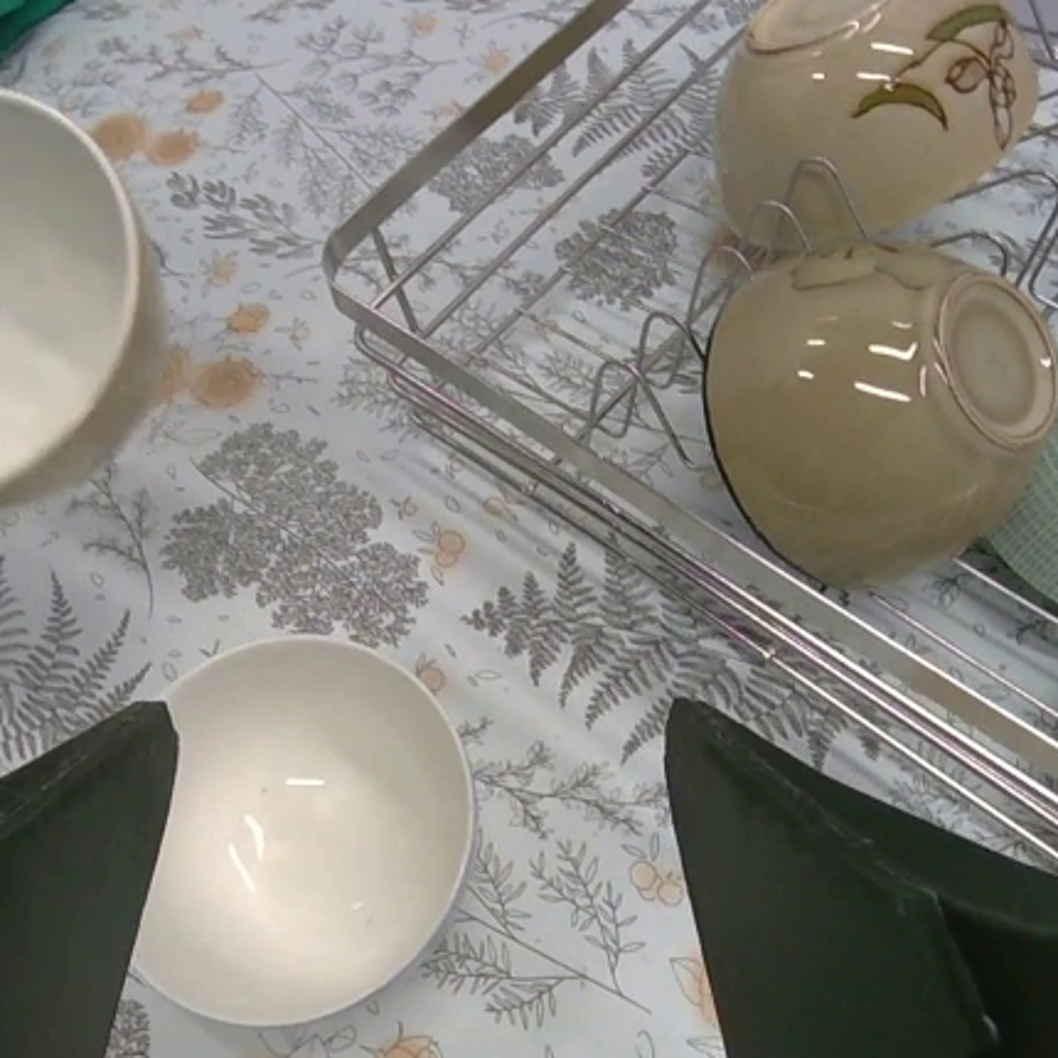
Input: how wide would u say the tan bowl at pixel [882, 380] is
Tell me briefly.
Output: That'd be about 99 mm.
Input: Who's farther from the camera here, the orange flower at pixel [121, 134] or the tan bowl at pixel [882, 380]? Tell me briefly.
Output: Probably the orange flower.
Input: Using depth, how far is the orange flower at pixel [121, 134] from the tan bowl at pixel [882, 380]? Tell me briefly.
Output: About 462 mm.
